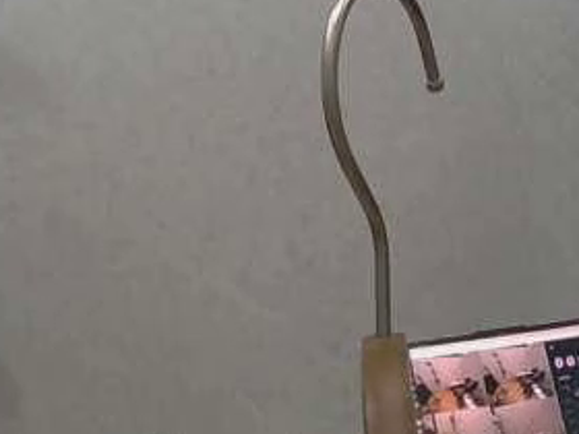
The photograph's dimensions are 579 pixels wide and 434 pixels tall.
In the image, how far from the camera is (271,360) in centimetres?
151.6

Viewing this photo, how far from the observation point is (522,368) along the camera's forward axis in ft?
4.308

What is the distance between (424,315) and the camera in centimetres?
151.4

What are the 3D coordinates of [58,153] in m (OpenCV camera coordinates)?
(-0.438, -0.118, 1.568)

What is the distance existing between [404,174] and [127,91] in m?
0.550

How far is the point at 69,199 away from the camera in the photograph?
155.9 cm

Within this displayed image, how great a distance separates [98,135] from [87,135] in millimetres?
20

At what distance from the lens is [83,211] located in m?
1.556

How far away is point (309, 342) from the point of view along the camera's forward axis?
1.517m

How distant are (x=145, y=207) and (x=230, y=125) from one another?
225mm

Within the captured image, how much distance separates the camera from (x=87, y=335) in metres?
1.533

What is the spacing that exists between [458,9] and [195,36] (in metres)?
0.505

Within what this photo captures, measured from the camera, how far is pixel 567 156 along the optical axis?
5.029 feet

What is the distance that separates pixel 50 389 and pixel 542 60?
3.692 feet

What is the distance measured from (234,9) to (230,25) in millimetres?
33

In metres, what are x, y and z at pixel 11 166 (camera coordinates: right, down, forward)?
(-0.528, -0.095, 1.569)

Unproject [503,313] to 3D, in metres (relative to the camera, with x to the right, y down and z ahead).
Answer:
(0.404, 0.182, 1.509)

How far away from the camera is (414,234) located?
5.016 ft
